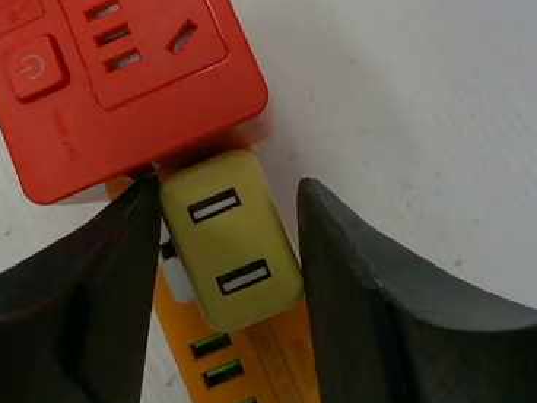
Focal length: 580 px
If the photo were cut vertically halfway between the plug at (219, 209) and the red cube adapter at (116, 59), would the plug at (219, 209) be on the left or right piece? Answer: Right.
If the plug at (219, 209) were stacked directly on top of the red cube adapter at (116, 59), which way would the plug at (219, 209) have to shift sideways in the image: left or right? Answer: Left.
